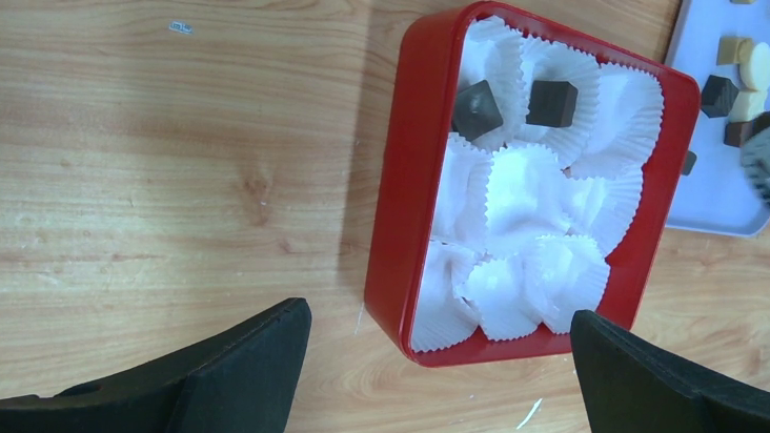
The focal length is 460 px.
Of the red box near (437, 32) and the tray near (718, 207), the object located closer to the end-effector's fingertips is the red box.
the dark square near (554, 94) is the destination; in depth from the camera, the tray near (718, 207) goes closer
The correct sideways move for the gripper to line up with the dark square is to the right.
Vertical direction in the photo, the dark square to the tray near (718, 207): down.
